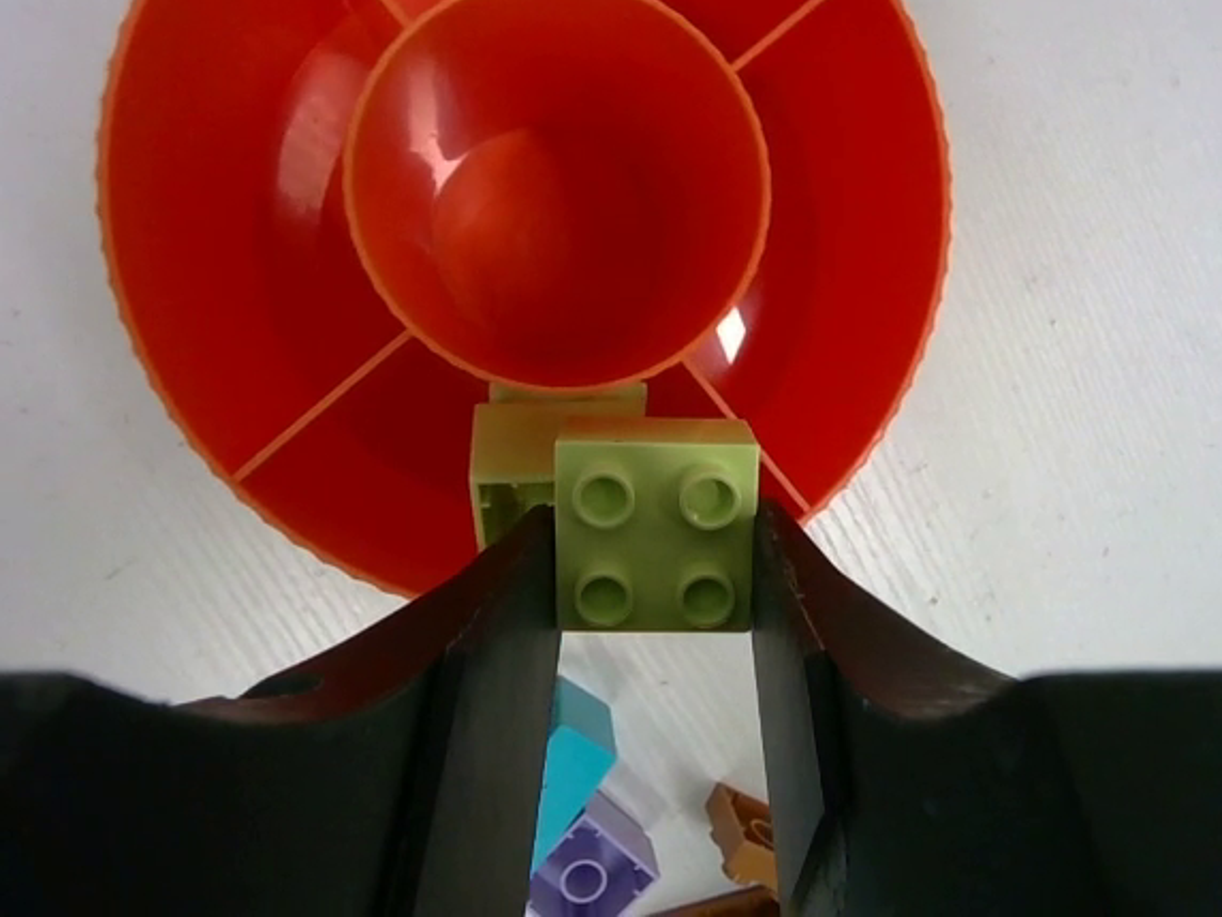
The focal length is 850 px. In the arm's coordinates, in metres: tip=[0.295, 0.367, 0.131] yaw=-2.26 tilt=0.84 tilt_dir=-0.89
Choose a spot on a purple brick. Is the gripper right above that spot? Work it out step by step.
Purple brick: at (601, 864)
Spot straight below the gripper: (658, 519)
Gap right in the picture ≈ -0.003 m
Gap up in the picture ≈ -0.115 m
Picture right, in the arm's axes = (cos(yaw), sin(yaw)) = (cos(-2.26), sin(-2.26)) = (-0.636, -0.772)
Picture up, in the arm's axes = (-sin(yaw), cos(yaw)) = (0.772, -0.636)
Move = gap right * picture right + gap up * picture up = -0.003 * (-0.636, -0.772) + (-0.115) * (0.772, -0.636) = (-0.087, 0.075) m
New position = tip + move = (0.295, 0.367) + (-0.087, 0.075) = (0.208, 0.442) m
Length of the move = sqrt((-0.087)^2 + 0.075^2) = 0.115 m
Lined up (within 0.02 m)? 0.115 >= 0.02, so no
